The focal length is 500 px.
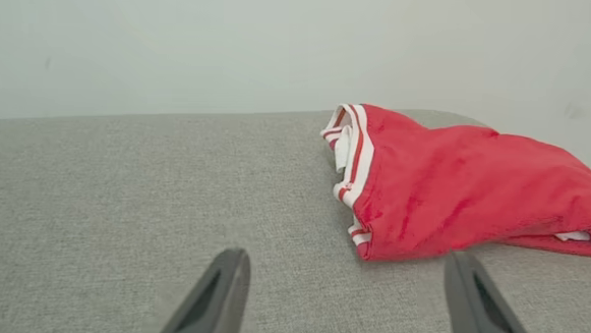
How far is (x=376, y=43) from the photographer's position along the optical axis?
65.3 centimetres

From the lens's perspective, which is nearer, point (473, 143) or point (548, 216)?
point (548, 216)

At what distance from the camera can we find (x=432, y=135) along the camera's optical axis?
338 mm

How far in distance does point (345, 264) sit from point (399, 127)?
0.418 feet

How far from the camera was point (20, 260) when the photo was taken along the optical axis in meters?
0.26

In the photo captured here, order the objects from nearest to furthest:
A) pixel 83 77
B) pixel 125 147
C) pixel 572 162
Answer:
1. pixel 572 162
2. pixel 125 147
3. pixel 83 77

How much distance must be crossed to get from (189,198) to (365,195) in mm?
114

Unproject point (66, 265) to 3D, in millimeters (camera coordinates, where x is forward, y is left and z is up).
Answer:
(261, 114, -50)

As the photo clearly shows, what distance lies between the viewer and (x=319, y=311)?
0.24m

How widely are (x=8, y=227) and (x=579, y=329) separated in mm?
312

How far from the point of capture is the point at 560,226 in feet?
0.95

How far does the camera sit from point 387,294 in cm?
25.4

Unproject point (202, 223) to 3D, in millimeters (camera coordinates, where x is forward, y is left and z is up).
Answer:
(299, 53, -34)

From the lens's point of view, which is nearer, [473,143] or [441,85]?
[473,143]

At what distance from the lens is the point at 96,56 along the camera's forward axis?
2.006 feet

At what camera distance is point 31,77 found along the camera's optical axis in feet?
2.01

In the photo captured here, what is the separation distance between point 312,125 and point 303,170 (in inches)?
3.71

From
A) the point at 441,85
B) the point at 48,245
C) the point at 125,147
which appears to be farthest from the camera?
the point at 441,85

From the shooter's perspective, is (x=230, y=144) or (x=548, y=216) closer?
(x=548, y=216)

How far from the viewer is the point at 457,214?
0.28 m

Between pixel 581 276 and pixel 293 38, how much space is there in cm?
45.1

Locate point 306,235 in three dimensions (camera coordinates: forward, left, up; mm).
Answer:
(293, -7, -41)

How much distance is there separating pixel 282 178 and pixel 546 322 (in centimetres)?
19.0
